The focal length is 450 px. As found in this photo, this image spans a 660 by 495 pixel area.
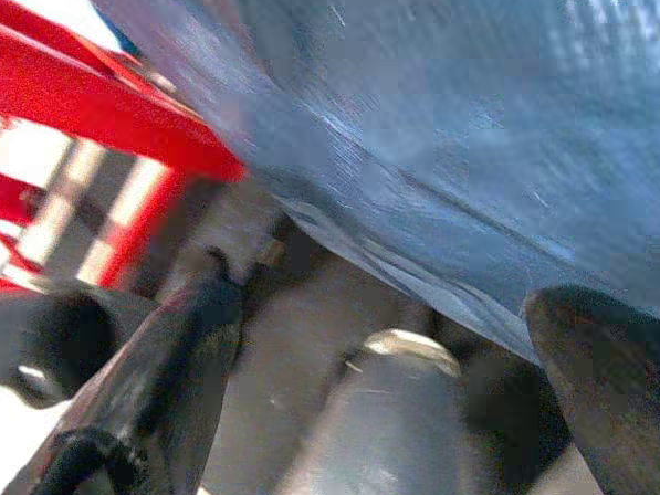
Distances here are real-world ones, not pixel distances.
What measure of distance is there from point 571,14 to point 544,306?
56 mm

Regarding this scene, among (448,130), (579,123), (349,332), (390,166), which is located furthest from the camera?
(349,332)

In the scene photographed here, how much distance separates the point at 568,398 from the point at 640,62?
0.059 m

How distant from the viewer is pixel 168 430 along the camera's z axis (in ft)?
0.203

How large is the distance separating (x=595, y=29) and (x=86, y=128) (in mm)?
431

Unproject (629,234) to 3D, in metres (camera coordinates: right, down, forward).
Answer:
(0.067, -0.003, 0.100)

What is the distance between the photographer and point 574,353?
8.3 cm

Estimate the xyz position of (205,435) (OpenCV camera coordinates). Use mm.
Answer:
(-21, 32, 75)

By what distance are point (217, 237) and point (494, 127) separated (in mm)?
584

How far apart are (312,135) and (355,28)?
0.078 meters

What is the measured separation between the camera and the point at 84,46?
2.111 ft

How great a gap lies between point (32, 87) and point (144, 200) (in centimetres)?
20.8

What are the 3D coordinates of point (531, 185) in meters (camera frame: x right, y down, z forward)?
(0.048, -0.015, 0.106)

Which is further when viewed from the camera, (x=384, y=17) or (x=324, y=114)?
(x=324, y=114)

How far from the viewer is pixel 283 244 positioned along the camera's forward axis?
0.628 meters

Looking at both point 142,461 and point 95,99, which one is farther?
point 95,99

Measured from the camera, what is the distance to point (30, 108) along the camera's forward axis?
0.354 meters

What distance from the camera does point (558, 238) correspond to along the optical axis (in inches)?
4.65

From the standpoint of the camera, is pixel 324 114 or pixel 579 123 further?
pixel 324 114

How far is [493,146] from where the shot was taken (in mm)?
101

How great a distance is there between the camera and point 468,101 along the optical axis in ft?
0.307

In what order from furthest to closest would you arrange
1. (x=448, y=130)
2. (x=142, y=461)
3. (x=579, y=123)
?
(x=448, y=130) → (x=579, y=123) → (x=142, y=461)

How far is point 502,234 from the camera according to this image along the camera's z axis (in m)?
0.139
